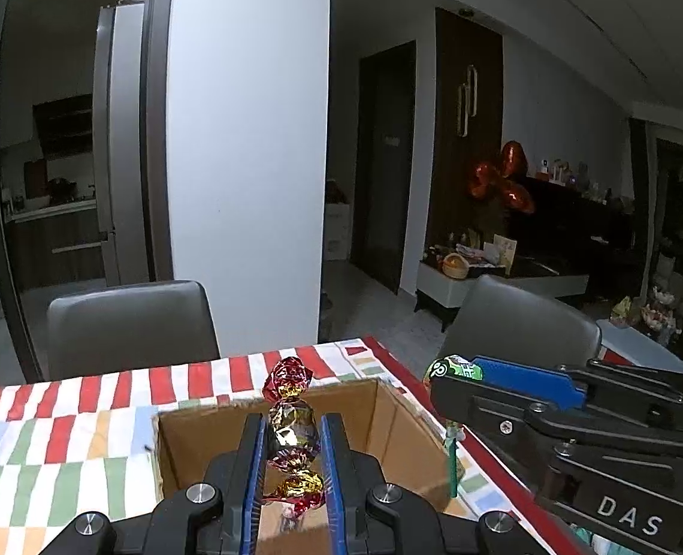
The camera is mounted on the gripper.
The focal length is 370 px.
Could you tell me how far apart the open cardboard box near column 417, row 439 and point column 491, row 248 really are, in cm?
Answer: 260.7 cm.
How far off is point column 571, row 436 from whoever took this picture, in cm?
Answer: 8.7 cm.
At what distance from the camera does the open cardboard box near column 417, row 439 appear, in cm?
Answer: 32.0 cm.
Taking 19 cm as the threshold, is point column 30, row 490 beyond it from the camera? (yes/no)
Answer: Yes.
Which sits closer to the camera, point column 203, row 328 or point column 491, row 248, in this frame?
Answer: Point column 203, row 328.
